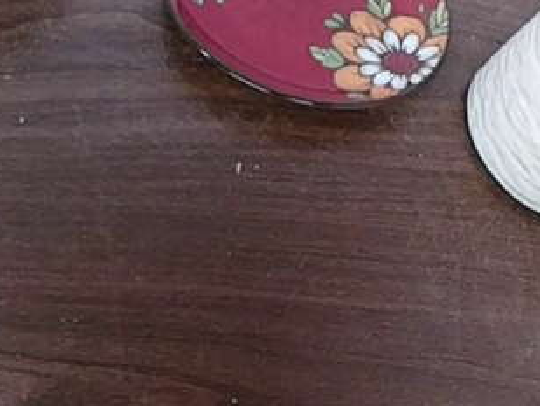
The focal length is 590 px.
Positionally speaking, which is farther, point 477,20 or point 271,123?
point 477,20

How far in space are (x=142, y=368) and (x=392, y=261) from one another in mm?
125

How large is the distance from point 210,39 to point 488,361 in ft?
0.669

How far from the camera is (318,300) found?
0.858ft

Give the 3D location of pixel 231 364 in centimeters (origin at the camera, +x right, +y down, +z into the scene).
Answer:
(-1.6, 6.8, 24.3)

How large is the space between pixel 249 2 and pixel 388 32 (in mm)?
78

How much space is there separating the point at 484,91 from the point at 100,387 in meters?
0.236

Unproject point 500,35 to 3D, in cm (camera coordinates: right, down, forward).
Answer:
(14.8, -10.8, 35.2)

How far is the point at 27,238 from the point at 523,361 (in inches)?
9.57

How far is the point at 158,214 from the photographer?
0.262m

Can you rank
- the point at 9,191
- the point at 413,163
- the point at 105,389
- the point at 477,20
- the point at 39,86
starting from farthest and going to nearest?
the point at 477,20
the point at 413,163
the point at 39,86
the point at 9,191
the point at 105,389

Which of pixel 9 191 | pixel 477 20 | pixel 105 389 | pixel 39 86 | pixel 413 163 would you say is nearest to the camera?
pixel 105 389

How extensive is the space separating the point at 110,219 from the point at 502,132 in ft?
0.638

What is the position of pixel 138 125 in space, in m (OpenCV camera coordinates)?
(-0.062, -0.038, 0.277)

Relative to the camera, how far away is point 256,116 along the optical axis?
29.1 centimetres

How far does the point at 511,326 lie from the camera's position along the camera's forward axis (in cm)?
27.6

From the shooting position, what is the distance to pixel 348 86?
29.5cm

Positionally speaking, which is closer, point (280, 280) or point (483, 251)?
point (280, 280)

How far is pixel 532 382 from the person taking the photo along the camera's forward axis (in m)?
0.267

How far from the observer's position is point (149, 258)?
25.4cm

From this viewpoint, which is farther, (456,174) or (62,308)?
(456,174)

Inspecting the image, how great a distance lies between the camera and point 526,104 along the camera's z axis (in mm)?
264

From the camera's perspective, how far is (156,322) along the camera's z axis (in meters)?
0.243
